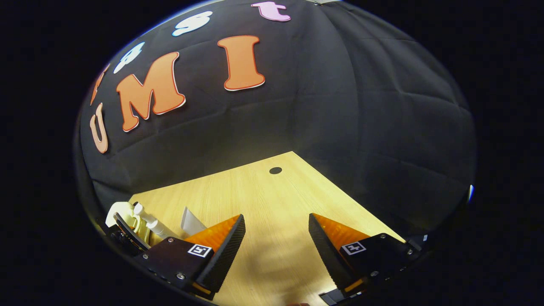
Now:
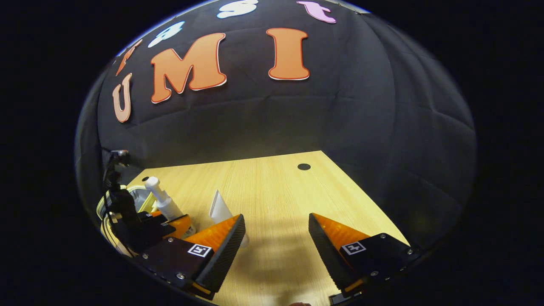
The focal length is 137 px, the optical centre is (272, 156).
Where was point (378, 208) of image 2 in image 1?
[354, 201]
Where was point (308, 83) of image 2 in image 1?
[265, 88]
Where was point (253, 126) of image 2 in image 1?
[219, 139]
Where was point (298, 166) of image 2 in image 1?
[270, 171]
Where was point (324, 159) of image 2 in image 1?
[295, 159]
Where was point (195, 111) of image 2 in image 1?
[164, 133]
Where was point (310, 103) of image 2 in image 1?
[270, 108]
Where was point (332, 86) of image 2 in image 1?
[290, 86]
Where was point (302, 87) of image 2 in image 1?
[260, 93]
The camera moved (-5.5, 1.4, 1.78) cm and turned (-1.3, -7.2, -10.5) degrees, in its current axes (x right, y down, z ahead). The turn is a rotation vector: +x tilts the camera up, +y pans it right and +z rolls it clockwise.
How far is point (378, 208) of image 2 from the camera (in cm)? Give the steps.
In image 1: (354, 201)
Lens distortion: too large to triangulate
Estimated depth ~ 26.6 cm
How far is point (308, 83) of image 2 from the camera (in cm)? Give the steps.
In image 1: (265, 88)
Lens distortion: too large to triangulate
Estimated depth ~ 46.6 cm
